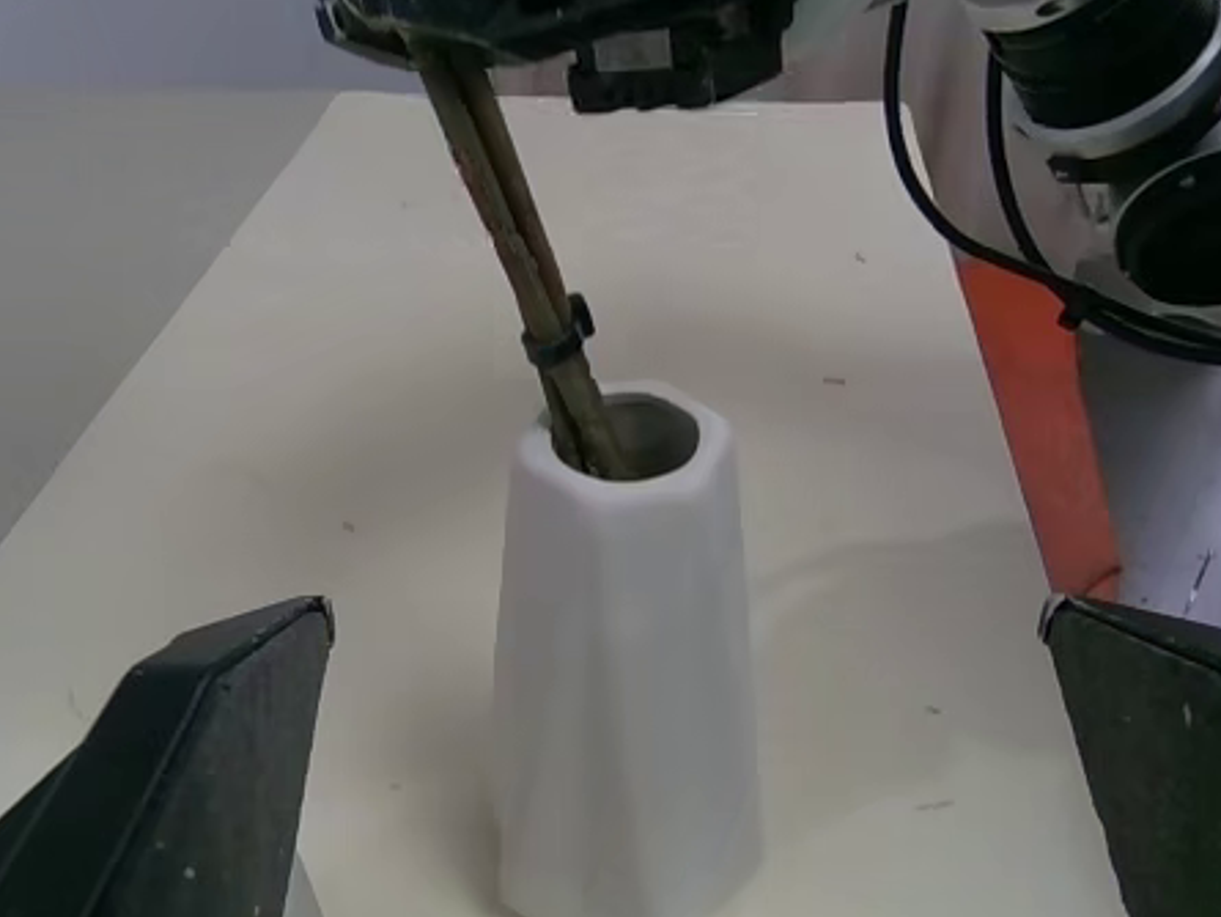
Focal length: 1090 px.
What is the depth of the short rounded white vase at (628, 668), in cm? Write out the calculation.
True size ≈ 5.5 cm
Opposite edges: (497, 676), (749, 662)
Size in the image = √((749 - 497)² + (676 - 662)²) = 252 px
Distance = focal length · true size / size in the image = 1090 · 5.5 / 252 = 23.8 cm
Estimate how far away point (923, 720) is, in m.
0.329
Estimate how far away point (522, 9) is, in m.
0.148
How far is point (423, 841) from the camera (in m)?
0.301
